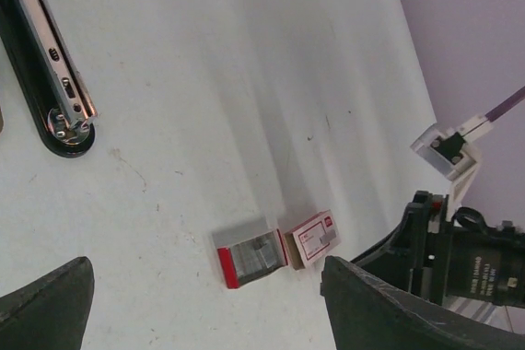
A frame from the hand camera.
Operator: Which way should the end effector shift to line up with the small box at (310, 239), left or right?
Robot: right
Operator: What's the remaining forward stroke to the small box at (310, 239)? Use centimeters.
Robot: 15.0 centimetres
